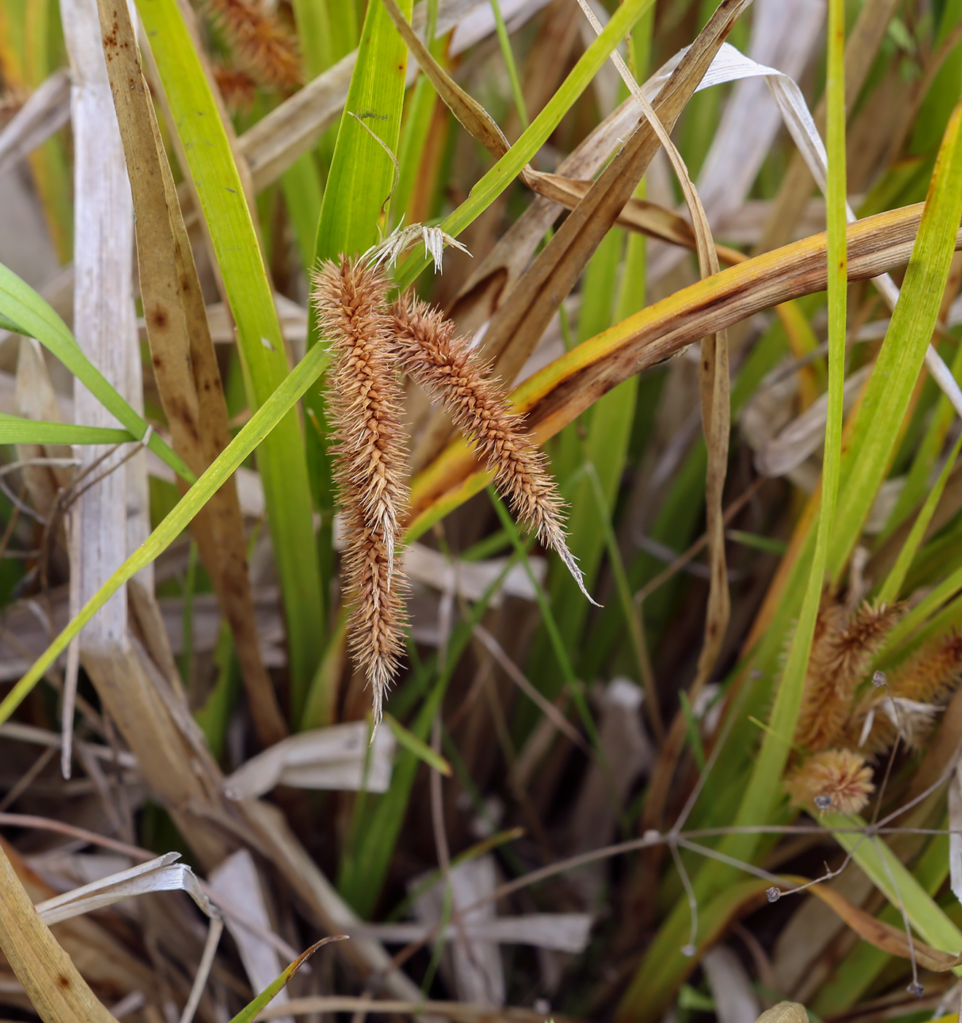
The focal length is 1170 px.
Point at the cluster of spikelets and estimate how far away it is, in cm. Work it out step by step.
Pixel: (383, 447)
Opposite edges: (375, 255), (379, 717)
Span in pixels = √((379 − 375)² + (717 − 255)²) = 462 px
Physical span ≈ 6.0 cm
Distance from the camera = focal length × physical span ÷ span in pixels = 1170 × 6.0 ÷ 462 = 15.2 cm
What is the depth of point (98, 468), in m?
0.204
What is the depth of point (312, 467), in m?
0.203
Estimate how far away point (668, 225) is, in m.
0.197
